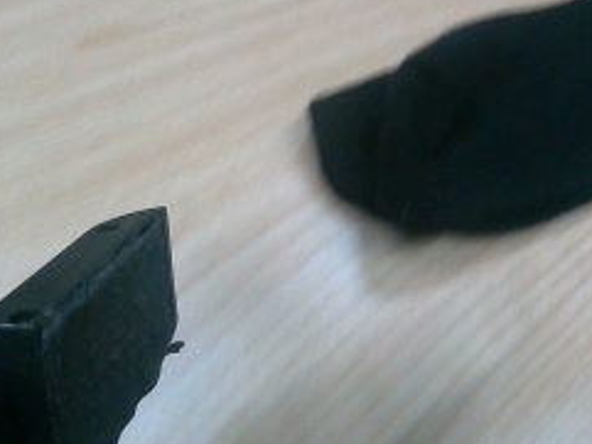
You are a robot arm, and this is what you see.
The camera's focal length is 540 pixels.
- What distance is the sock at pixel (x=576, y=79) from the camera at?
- Around 7 inches.
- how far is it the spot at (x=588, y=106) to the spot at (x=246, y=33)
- Around 5 inches, point to point.
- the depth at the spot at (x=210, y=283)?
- The spot at (x=210, y=283) sits about 6 inches away.
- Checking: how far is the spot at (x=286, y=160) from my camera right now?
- Around 7 inches.
